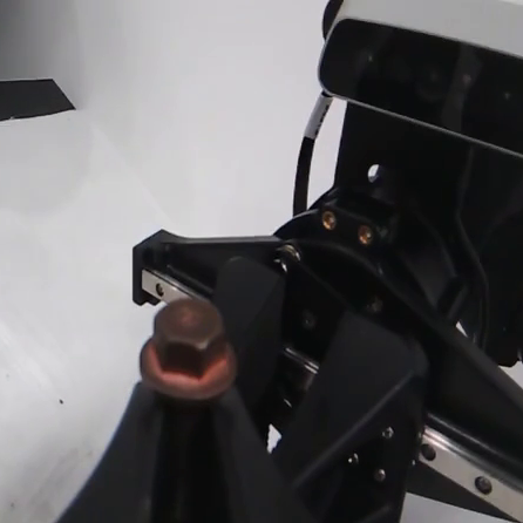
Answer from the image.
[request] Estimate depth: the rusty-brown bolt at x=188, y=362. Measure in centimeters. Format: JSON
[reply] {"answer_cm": 9.8}
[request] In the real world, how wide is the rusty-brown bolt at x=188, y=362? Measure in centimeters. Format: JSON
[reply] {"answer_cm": 1.7}
